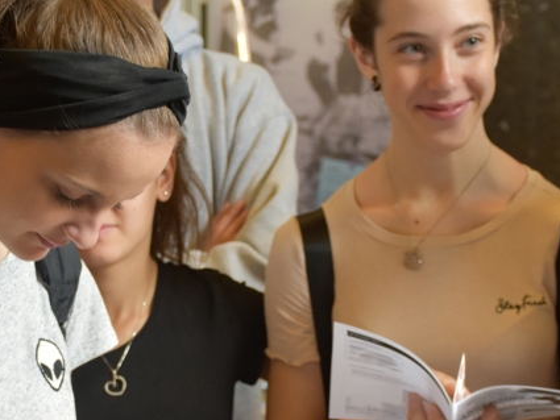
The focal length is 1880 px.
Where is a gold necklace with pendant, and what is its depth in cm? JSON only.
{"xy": [418, 248], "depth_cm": 209.0}
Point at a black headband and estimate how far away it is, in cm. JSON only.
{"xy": [69, 90], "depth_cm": 159.0}
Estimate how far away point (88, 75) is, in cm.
159.2
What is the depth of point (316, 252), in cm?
211.9
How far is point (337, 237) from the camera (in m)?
2.135
